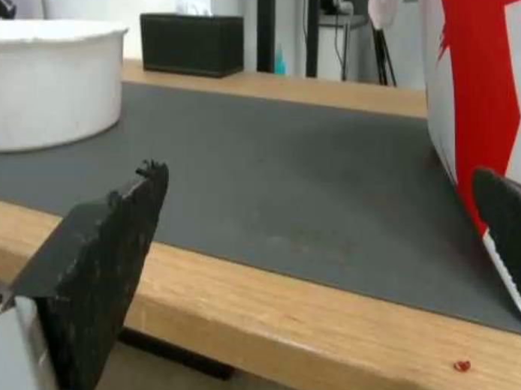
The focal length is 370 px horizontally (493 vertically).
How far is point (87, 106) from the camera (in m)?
0.419
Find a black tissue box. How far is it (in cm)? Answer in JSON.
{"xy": [184, 45], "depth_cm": 80.7}
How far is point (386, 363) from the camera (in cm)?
20.5
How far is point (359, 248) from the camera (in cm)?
28.0
